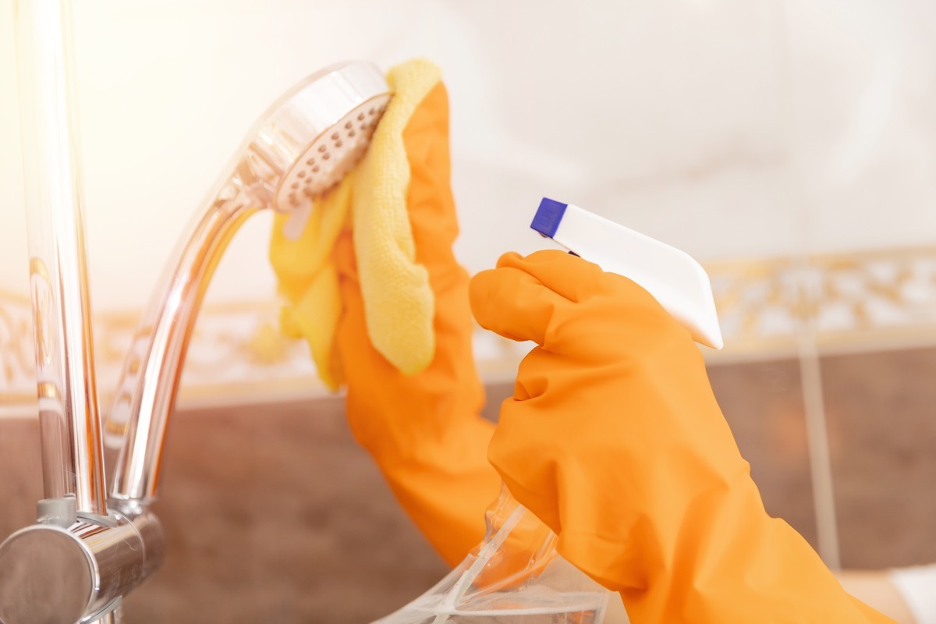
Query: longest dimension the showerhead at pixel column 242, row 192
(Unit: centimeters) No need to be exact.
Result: 25
